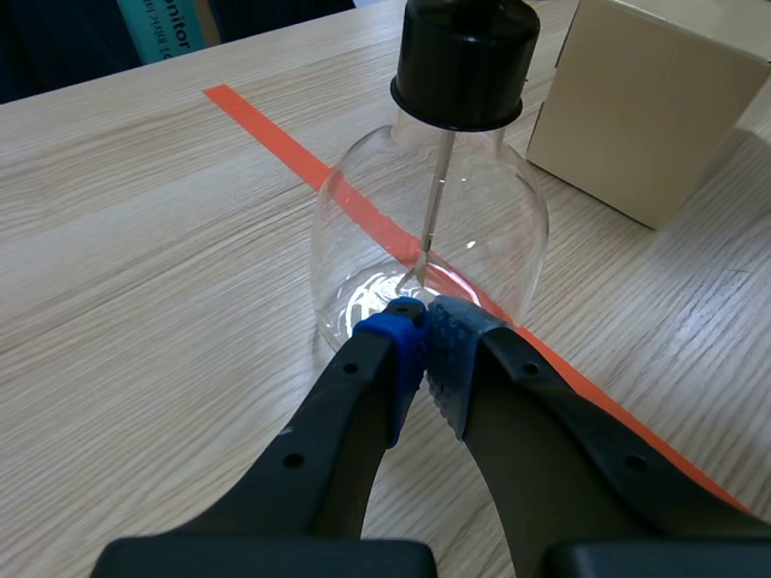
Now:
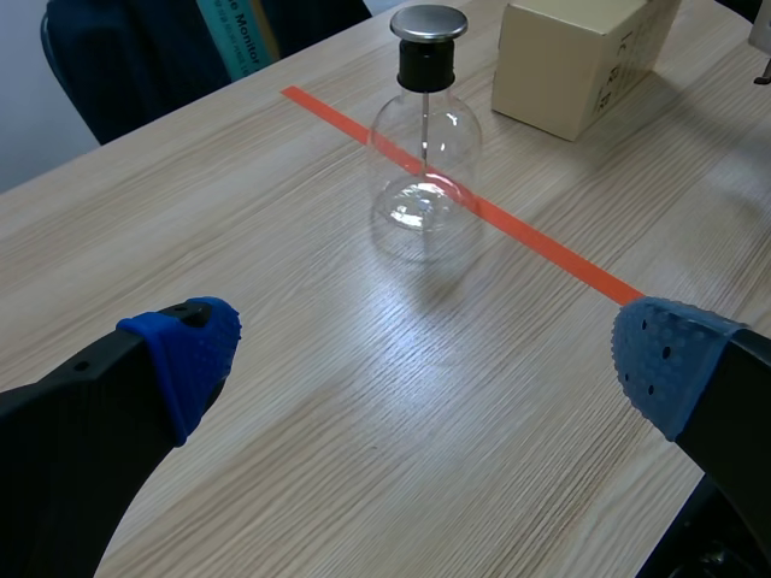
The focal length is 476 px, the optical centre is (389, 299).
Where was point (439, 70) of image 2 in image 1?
[495, 84]
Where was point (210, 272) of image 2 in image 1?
out of view
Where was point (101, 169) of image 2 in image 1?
out of view
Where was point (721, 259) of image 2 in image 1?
out of view
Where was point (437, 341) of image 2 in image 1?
out of view
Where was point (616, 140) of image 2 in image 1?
[722, 237]
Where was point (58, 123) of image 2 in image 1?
out of view
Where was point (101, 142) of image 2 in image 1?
out of view
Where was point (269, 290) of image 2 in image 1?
[76, 498]
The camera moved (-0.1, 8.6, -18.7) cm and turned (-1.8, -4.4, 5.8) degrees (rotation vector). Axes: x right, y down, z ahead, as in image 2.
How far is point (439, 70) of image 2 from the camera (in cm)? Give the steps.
Match in image 1: (495, 84)
Lens distortion: small
Corrected for the turn = (495, 84) rotated by (1.8, 4.4, -5.8) degrees = (512, 50)
Shift in x = 512 - 439 = 73 px
Pixels from centre = 512 - 389 = 123 px
Depth = (focal length * move right - pixels from centre * move ahead) / shift = (476 * (-0.1) - 123 * (-18.7)) / 73 = (-47.6 - (-2300.1)) / 73 = 2252.5 / 73 = 30.9 cm
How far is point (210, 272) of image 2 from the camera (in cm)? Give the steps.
Match in image 1: out of view, so can't triangulate
Depth: about 38.7 cm
